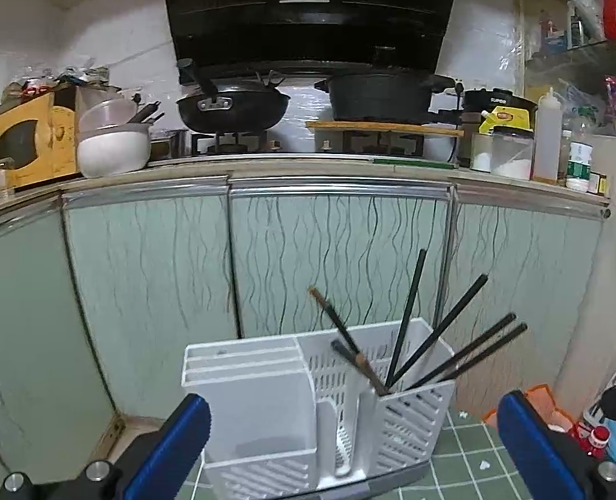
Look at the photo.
Give an estimate of the distance between the white plastic holder located at (318, 424) and point (602, 115). Give it in centimetres.
=> Estimated: 107.6 cm.
point (99, 279) vs the white plastic holder located at (318, 424), which is further away
=> Point (99, 279) sits farther back.
Q: distance between point (99, 279) and point (133, 257), in centimetres?
=> 12.9 cm
Please identify which of point (512, 77) and point (133, 257) is nearest the camera.
=> Point (133, 257) is closer to the camera.
Find how much deeper point (428, 65) is than point (431, 419) in this image. Give it in centimetres.
=> My estimate is 72.8 cm.
Tell me how far it is between point (428, 65) and point (497, 39). Give it in centimetres.
=> The distance is about 36.8 cm.
